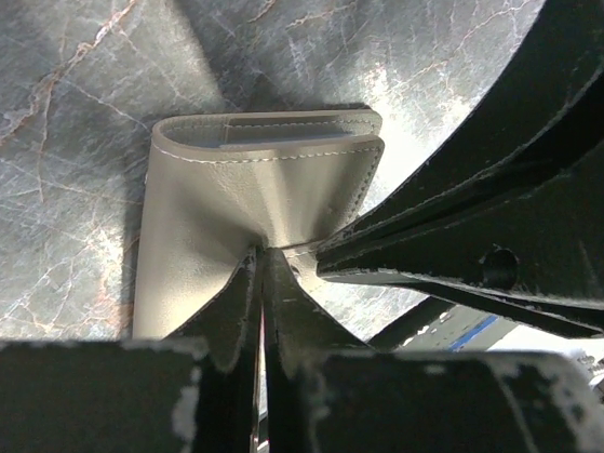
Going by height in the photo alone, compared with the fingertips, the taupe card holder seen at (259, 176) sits higher.
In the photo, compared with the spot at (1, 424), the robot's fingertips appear higher.
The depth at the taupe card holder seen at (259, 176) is 12.9 cm.
